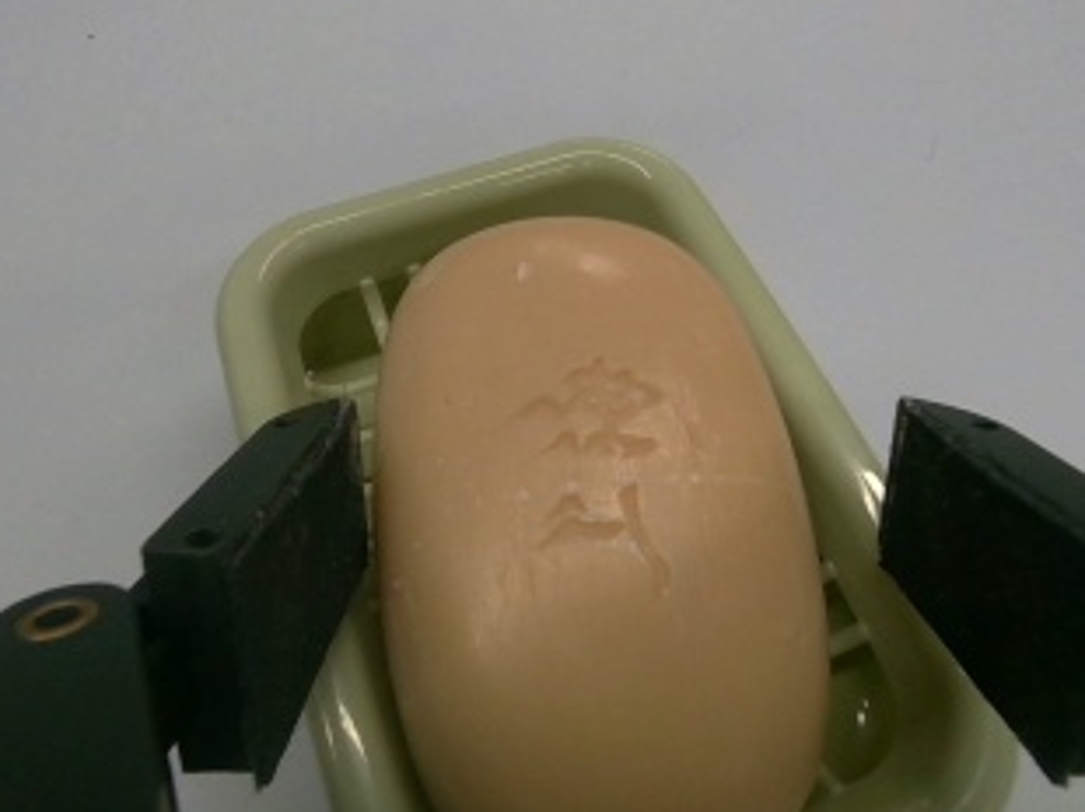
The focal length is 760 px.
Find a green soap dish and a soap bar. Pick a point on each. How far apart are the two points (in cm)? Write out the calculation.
Green soap dish: pixel (922, 747), depth ≈ 9.7 cm
Soap bar: pixel (600, 575), depth ≈ 7.6 cm
Gap in the image plane ≈ 5.1 cm
Depth gap = 9.7 - 7.6 = 2.1 cm
Distance = sqrt(gap in the image plane^2 + depth gap^2) = sqrt(5.1^2 + 2.1^2) = 5.5 cm
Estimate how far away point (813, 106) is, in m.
0.187
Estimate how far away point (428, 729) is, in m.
0.076
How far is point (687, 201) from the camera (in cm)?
13.2
